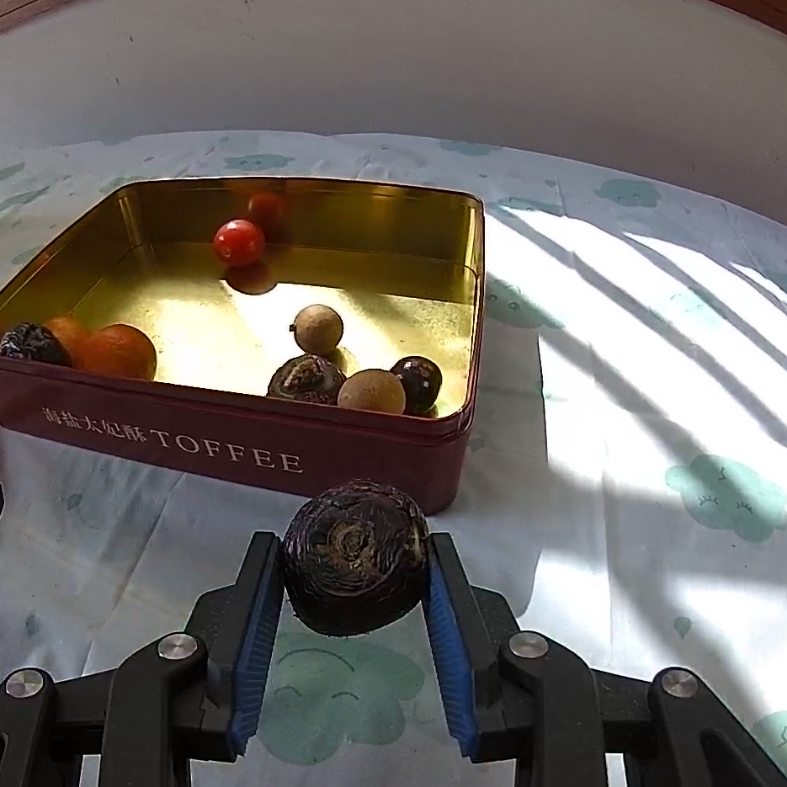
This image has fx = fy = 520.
**Which is closest to the camera between the dark wrinkled fruit @ 355,549 and the red tomato @ 238,245?
A) the dark wrinkled fruit B) the red tomato**
A

**Width across the dark wrinkled fruit @ 355,549, please.
A) 133 millimeters B) 31 millimeters C) 82 millimeters D) 51 millimeters**
B

**Report the depth value at the orange @ 112,351.
A) 114 millimeters B) 203 millimeters C) 360 millimeters**
B

